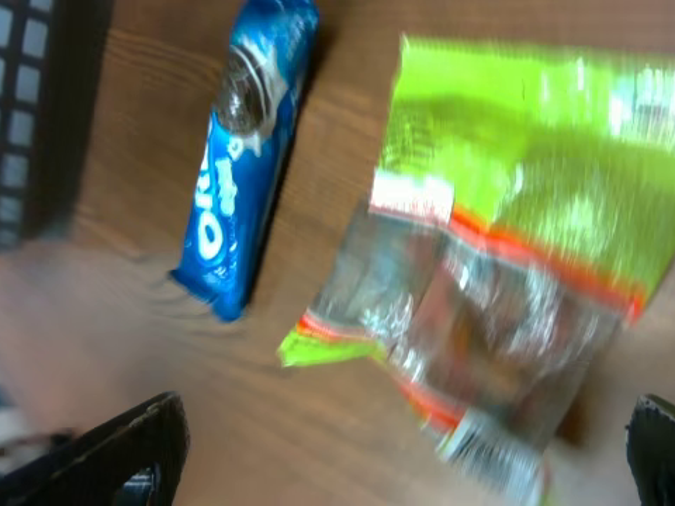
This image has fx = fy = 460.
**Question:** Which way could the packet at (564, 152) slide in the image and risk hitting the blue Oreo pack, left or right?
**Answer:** Left.

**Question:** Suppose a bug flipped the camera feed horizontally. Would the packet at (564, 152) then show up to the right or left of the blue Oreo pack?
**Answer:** Left.

